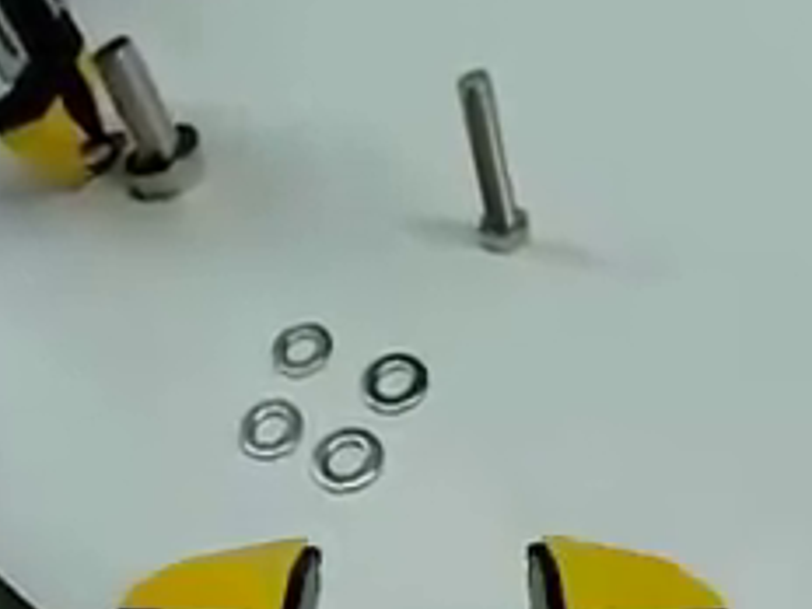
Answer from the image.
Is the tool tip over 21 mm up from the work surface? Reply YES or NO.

YES

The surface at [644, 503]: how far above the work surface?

It's 0 mm up.

